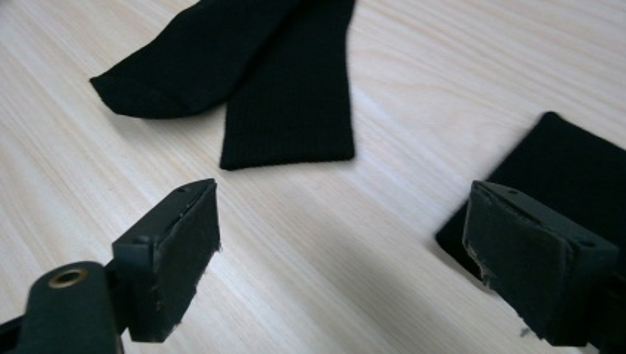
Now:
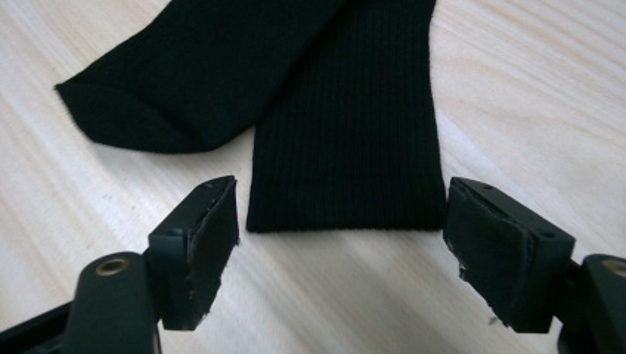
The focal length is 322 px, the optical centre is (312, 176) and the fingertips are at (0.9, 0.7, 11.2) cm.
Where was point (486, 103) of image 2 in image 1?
[385, 78]
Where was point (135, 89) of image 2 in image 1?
[143, 82]
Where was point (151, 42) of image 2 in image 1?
[155, 50]
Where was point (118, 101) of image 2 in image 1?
[132, 87]
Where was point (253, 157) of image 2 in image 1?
[225, 121]
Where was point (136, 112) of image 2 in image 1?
[144, 94]
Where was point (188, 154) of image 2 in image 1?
[179, 118]
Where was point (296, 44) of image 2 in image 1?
[254, 46]
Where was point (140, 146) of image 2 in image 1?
[147, 114]
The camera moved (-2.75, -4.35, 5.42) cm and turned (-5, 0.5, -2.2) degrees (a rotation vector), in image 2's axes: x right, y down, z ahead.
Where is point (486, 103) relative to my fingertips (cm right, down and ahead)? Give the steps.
In image 1: (385, 78)
Lens distortion: small
With the camera's turn undone = (385, 78) rotated by (5, -0.5, 2.2) degrees = (389, 50)
Disparity in x = 389 - 486 = -97 px
Pixels from centre = 389 - 312 = 77 px
Depth = (focal length · move right - pixels from centre · move ahead) / disparity = (322 · (-2.75) - 77 · 5.42) / (-97) = (-885.5 - 417.34) / (-97) = -1302.84 / (-97) = 13.4 cm
Right of the camera = (x - centre x) · depth / focal length = (486 - 312) · 13.4 / 322 = 7.2 cm
Down from the camera = (y - centre y) · depth / focal length = (103 - 176) · 13.4 / 322 = -3.0 cm
Offset = (right, down, depth) - fingertips = (7.2, -3.0, 13.4) - (0.9, 0.7, 11.2) = (6.3, -3.7, 2.2) cm
Would the fingertips close on that exact spot? no
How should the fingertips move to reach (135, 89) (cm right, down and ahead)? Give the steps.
In image 1: (143, 82)
Lens distortion: small
With the camera's turn undone = (143, 82) rotated by (5, -0.5, 2.2) degrees = (138, 43)
Disparity in y = 43 - 89 = -46 px
Pixels from centre = 43 - 176 = -133 px
Depth = (focal length · move down - pixels from centre · move ahead) / disparity = (322 · (-4.35) - (-133) · 5.42) / (-46) = (-1400.7 - (-720.86)) / (-46) = -679.84 / (-46) = 14.8 cm
Right of the camera = (x - centre x) · depth / focal length = (135 - 312) · 14.8 / 322 = -8.1 cm
Down from the camera = (y - centre y) · depth / focal length = (89 - 176) · 14.8 / 322 = -4.0 cm
Offset = (right, down, depth) - fingertips = (-8.1, -4.0, 14.8) - (0.9, 0.7, 11.2) = (-9.0, -4.7, 3.6) cm
Would the fingertips close on that exact spot? no
